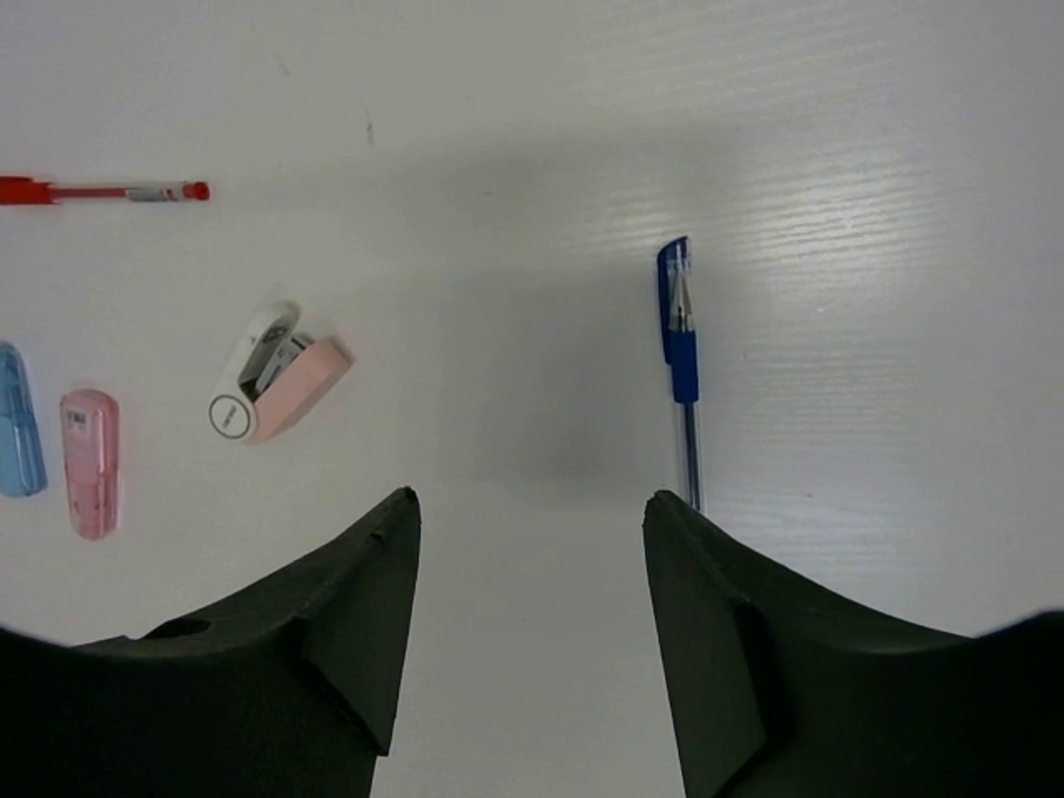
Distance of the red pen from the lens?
29.4 centimeters.
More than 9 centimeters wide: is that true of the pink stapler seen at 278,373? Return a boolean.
False
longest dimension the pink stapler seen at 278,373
6.0 centimeters.
